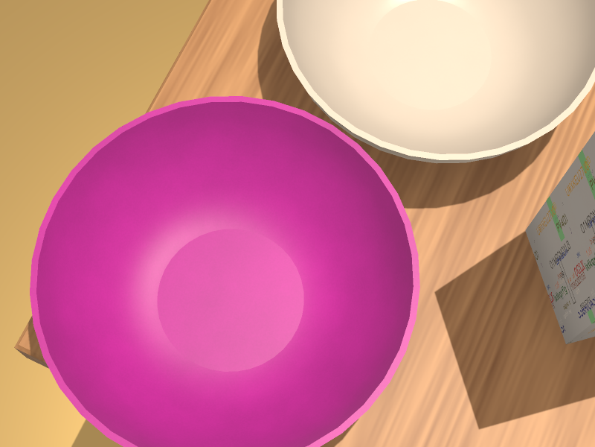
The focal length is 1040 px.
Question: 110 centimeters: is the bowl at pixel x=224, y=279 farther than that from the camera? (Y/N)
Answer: N

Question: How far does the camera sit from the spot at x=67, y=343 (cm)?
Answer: 47.6

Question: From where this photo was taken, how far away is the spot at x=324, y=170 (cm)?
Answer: 51.0

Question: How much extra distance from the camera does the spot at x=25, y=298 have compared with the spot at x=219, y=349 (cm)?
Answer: 85.6

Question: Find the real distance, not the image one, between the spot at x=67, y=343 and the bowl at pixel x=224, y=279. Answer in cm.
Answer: 8.5

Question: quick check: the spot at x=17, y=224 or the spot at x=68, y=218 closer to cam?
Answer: spot at x=68, y=218

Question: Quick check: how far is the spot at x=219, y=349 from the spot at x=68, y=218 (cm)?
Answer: 9.6

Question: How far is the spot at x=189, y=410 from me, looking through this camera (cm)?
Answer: 48.9

